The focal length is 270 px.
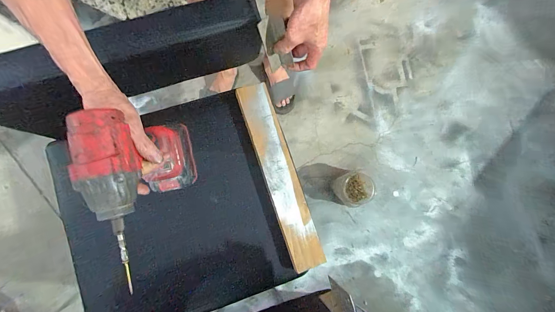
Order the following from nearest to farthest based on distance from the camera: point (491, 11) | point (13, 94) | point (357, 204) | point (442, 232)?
1. point (13, 94)
2. point (357, 204)
3. point (442, 232)
4. point (491, 11)

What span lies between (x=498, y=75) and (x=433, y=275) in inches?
34.99

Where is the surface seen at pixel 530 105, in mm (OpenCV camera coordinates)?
(1058, -212, 1127)

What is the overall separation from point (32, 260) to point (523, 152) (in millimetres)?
2036

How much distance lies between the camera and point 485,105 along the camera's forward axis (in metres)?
1.153

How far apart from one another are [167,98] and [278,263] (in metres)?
0.839

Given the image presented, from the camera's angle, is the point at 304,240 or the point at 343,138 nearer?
the point at 304,240

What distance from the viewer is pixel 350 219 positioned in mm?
1096

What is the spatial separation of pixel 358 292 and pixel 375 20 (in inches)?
46.89

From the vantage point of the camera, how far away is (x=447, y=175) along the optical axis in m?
1.129

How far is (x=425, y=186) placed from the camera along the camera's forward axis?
110.8cm

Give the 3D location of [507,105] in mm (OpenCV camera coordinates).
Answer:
(973, -212, 1140)

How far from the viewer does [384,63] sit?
119.9 centimetres

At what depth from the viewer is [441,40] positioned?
1199 millimetres

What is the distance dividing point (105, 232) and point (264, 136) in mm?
445

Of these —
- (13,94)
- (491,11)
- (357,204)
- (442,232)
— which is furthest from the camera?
(491,11)

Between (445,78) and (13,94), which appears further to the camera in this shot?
(445,78)

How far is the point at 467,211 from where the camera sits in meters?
1.089

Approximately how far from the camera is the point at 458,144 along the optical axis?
115.4 centimetres

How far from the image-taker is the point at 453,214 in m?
1.093

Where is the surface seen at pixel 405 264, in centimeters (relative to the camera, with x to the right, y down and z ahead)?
(51.2, 43.5, 107.8)

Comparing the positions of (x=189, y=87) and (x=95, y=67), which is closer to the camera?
(x=95, y=67)

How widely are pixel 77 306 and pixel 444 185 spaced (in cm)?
150.9
